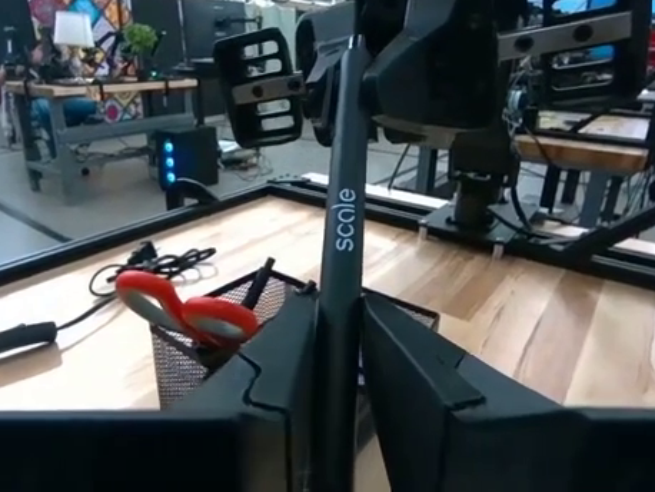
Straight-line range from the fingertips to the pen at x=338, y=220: 23 millimetres.
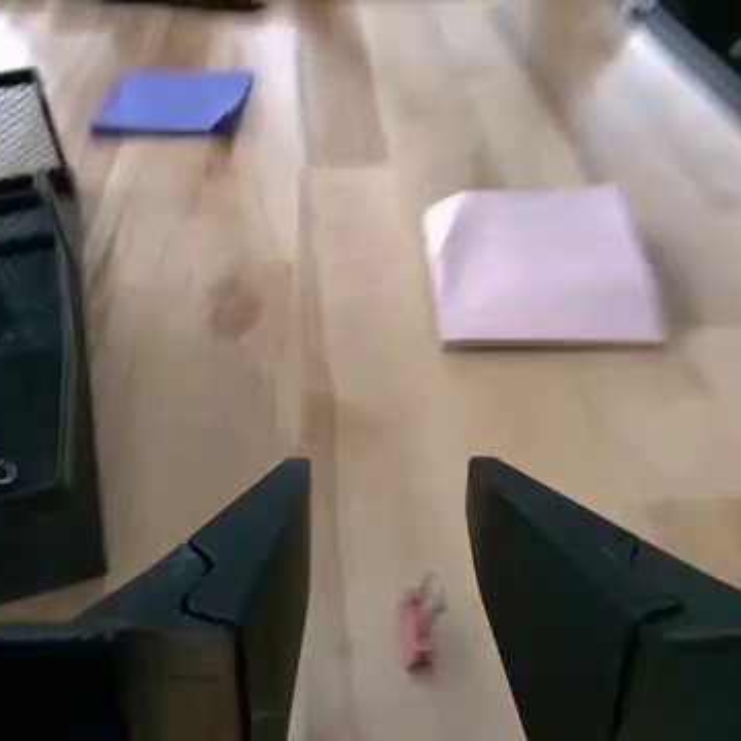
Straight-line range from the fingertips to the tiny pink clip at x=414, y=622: 67 millimetres.
